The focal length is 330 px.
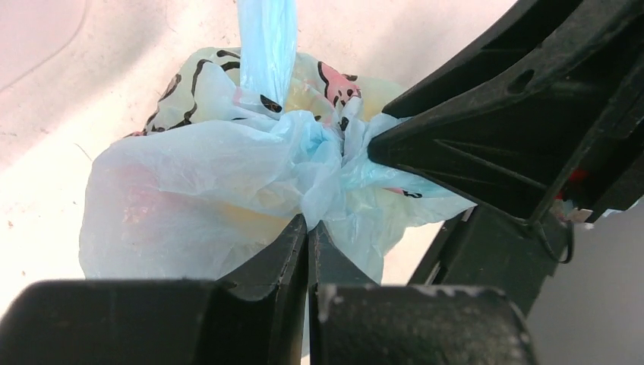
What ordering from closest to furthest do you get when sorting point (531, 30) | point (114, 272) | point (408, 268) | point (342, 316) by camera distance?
point (342, 316), point (531, 30), point (114, 272), point (408, 268)

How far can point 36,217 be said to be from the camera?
0.22 metres

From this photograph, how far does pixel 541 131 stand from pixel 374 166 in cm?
7.2

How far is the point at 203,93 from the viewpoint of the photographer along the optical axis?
0.556 ft

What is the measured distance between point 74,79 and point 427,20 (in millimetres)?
330

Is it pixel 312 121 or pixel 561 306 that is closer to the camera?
pixel 312 121

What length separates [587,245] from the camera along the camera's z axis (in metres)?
0.42

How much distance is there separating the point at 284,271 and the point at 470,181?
0.10 metres

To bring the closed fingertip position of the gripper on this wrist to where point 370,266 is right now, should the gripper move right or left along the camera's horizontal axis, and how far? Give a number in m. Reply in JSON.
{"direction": "right", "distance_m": 0.029}

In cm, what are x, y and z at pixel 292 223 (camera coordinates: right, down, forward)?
(-1.1, 1.5, 12.9)

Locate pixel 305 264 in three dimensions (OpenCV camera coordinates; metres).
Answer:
(-0.004, 0.021, 0.089)

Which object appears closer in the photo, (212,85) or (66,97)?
(212,85)

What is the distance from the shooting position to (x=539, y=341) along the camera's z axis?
377 millimetres

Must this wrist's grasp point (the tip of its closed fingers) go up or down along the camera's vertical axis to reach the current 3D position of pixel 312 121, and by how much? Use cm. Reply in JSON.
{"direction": "up", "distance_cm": 4.7}

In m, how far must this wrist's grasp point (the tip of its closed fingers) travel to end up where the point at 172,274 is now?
0.07

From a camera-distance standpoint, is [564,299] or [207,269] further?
[564,299]

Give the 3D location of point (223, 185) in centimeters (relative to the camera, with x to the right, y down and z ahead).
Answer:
(-4.2, 0.0, 14.4)

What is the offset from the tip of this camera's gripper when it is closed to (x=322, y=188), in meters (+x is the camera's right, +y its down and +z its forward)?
(0.006, -0.016, -0.012)

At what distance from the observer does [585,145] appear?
0.11m

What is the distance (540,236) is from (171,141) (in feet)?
1.37

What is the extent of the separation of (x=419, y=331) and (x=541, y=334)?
459mm

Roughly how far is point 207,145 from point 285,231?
0.06 m

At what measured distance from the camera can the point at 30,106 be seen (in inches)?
8.85

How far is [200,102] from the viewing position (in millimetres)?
170

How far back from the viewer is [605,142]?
0.373 feet

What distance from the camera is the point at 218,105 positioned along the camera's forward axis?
163 mm

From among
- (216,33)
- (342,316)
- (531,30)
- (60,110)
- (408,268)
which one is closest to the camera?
(342,316)
